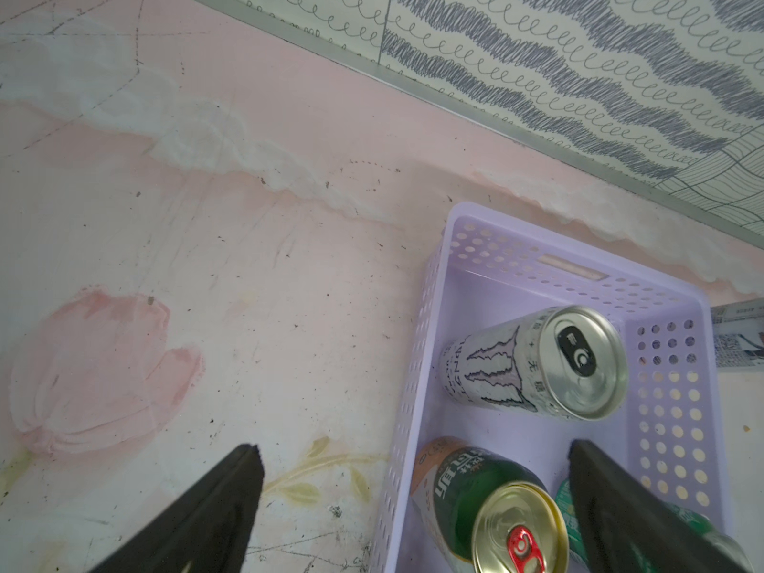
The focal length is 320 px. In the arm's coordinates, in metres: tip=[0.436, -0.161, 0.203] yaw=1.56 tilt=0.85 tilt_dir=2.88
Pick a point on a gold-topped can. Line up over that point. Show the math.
Gold-topped can: pixel (492, 518)
Spot straight below the gripper: (353, 424)
Offset right in the picture ~ 0.061 m
Offset up in the picture ~ -0.036 m
Picture right, in the arm's axes = (cos(yaw), sin(yaw)) = (cos(1.56), sin(1.56)) = (0.011, 1.000)
Picture up, in the arm's axes = (-sin(yaw), cos(yaw)) = (-1.000, 0.011)
Move = offset right * picture right + offset up * picture up = 0.061 * (0.011, 1.000) + (-0.036) * (-1.000, 0.011) = (0.037, 0.061) m
Target = tip + move = (0.436, -0.161) + (0.037, 0.061) = (0.473, -0.100) m
Distance to move = sqrt(0.037**2 + 0.061**2) = 0.071 m
Already lined up (within 0.02 m)? 0.071 >= 0.02, so no
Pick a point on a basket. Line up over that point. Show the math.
Basket: pixel (504, 269)
Spot straight below the gripper: (353, 424)
Offset right in the picture ~ 0.135 m
Offset up in the picture ~ 0.129 m
Picture right, in the arm's axes = (cos(yaw), sin(yaw)) = (cos(1.56), sin(1.56)) = (0.011, 1.000)
Picture up, in the arm's axes = (-sin(yaw), cos(yaw)) = (-1.000, 0.011)
Move = offset right * picture right + offset up * picture up = 0.135 * (0.011, 1.000) + 0.129 * (-1.000, 0.011) = (-0.128, 0.136) m
Target = tip + move = (0.436, -0.161) + (-0.128, 0.136) = (0.308, -0.025) m
Distance to move = sqrt((-0.128)**2 + 0.136**2) = 0.187 m
Already lined up (within 0.02 m)? 0.187 >= 0.02, so no
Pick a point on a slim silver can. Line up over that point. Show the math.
Slim silver can: pixel (546, 363)
Spot straight below the gripper: (353, 424)
Offset right in the picture ~ 0.079 m
Offset up in the picture ~ 0.033 m
Picture right, in the arm's axes = (cos(yaw), sin(yaw)) = (cos(1.56), sin(1.56)) = (0.011, 1.000)
Picture up, in the arm's axes = (-sin(yaw), cos(yaw)) = (-1.000, 0.011)
Move = offset right * picture right + offset up * picture up = 0.079 * (0.011, 1.000) + 0.033 * (-1.000, 0.011) = (-0.032, 0.079) m
Target = tip + move = (0.436, -0.161) + (-0.032, 0.079) = (0.404, -0.082) m
Distance to move = sqrt((-0.032)**2 + 0.079**2) = 0.085 m
Already lined up (within 0.02 m)? 0.085 >= 0.02, so no
